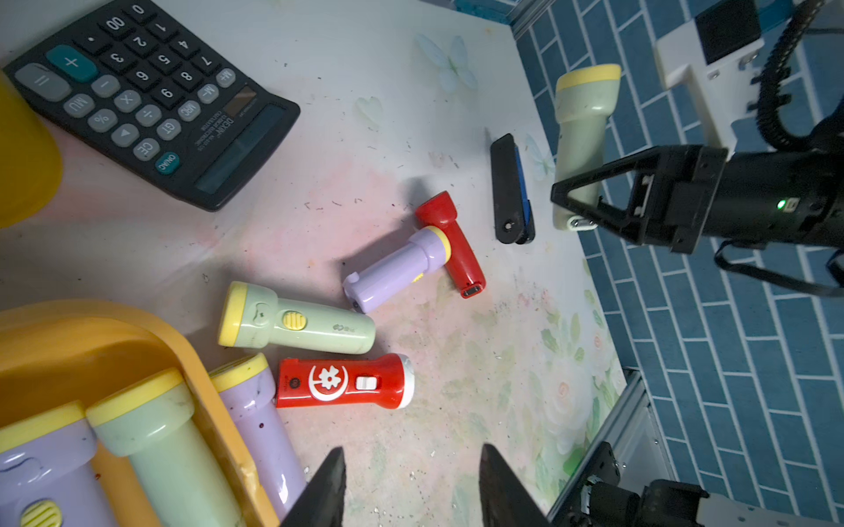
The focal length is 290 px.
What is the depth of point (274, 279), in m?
0.262
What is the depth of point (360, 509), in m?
0.272
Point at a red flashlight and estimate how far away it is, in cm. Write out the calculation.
Pixel: (435, 213)
Endpoints: (429, 199), (476, 293)
Apparent size = sqrt((476 - 429)^2 + (293 - 199)^2) = 105 px
Real size ≈ 11.7 cm
Distance = focal length * real size / apparent size = 290 * 11.7 / 105 = 32.3 cm
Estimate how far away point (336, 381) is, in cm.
24.6
